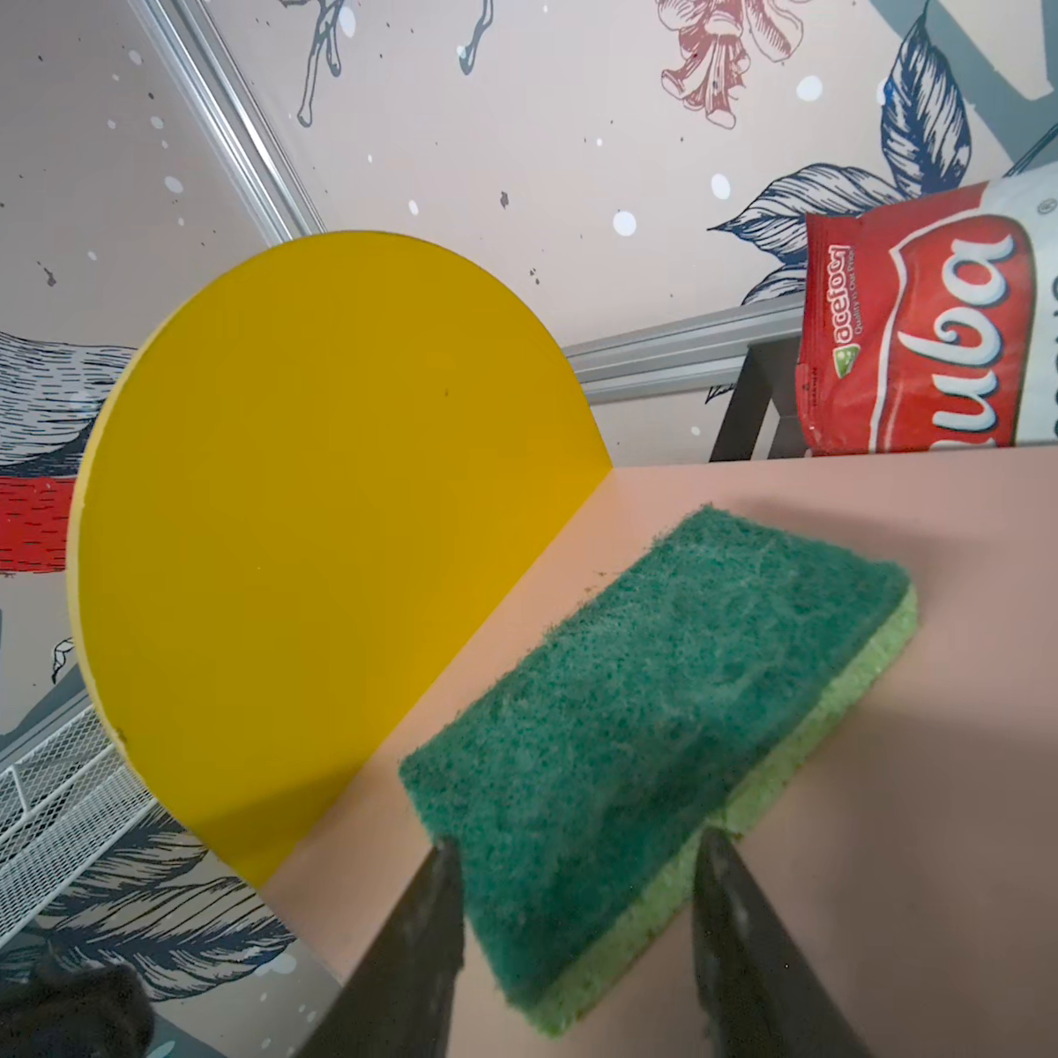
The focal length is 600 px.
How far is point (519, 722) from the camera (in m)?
0.15
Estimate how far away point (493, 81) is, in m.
0.39
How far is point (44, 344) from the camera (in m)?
0.44
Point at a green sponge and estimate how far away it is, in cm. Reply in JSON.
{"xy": [644, 733], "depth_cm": 13.0}
